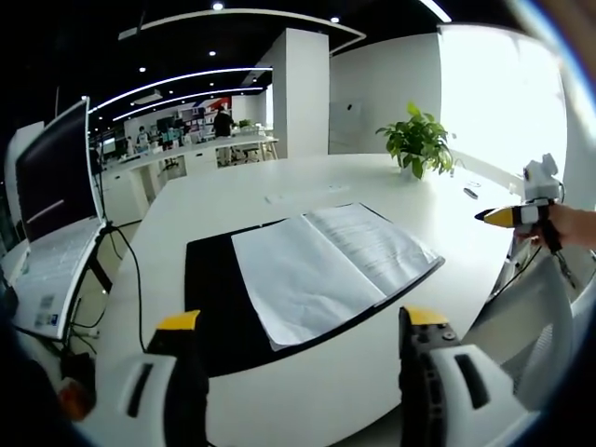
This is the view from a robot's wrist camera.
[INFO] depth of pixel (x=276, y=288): 302 millimeters
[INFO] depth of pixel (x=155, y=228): 470 millimeters
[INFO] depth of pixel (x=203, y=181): 838 millimeters
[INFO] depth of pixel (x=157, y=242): 410 millimeters
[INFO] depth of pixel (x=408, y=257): 339 millimeters
